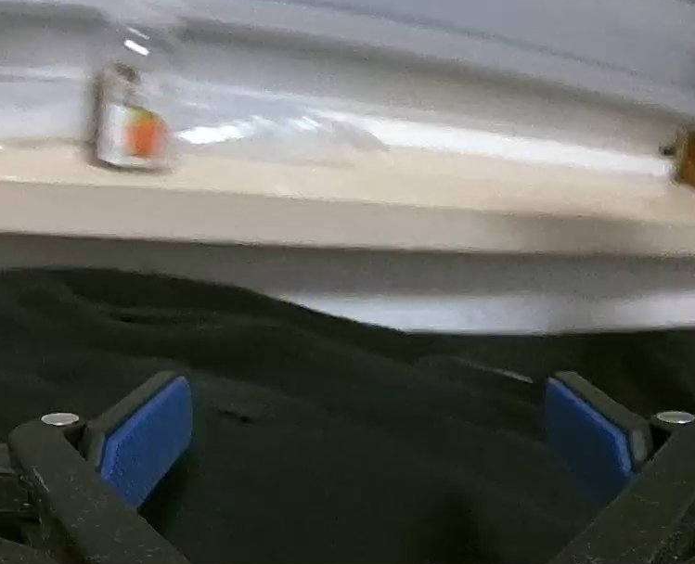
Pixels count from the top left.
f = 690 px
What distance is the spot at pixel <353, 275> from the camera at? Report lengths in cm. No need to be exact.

~44 cm

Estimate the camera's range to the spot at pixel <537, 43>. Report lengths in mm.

~485 mm

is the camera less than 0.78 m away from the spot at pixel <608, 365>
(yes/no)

Yes

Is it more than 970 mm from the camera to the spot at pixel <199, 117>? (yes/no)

No

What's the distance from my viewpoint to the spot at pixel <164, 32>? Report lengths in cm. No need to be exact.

~32 cm

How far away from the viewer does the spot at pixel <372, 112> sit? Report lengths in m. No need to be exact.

~0.48 m

